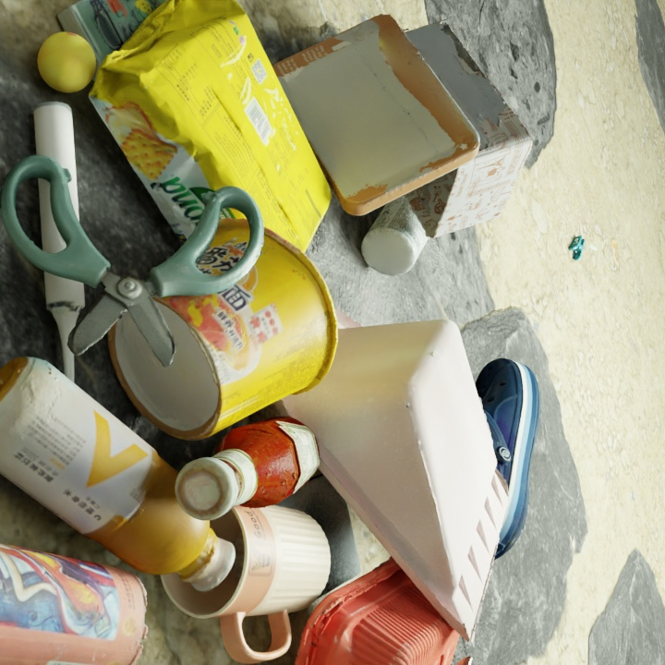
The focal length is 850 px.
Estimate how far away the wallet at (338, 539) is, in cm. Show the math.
Endpoints: (306, 483), (349, 580)
True span ~ 9.1 cm
Span in the image = sqrt((349 - 306)**2 + (580 - 483)**2) = 106 px
Distance = focal length * true span / span in the image = 850 * 9.1 / 106 = 73.0 cm
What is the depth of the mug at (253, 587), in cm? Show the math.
Endpoints: (326, 536), (224, 646)
True span ~ 10.8 cm
Span in the image = sqrt((326 - 224)**2 + (646 - 536)**2) = 150 px
Distance = focal length * true span / span in the image = 850 * 10.8 / 150 = 61.2 cm
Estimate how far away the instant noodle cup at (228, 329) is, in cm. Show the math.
Endpoints: (144, 417), (309, 258)
True span ~ 16.1 cm
Span in the image = sqrt((309 - 144)**2 + (417 - 258)**2) = 229 px
Distance = focal length * true span / span in the image = 850 * 16.1 / 229 = 59.8 cm
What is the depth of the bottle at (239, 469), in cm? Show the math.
Endpoints: (175, 486), (318, 450)
True span ~ 9.8 cm
Span in the image = sqrt((318 - 175)**2 + (486 - 450)**2) = 147 px
Distance = focal length * true span / span in the image = 850 * 9.8 / 147 = 56.7 cm
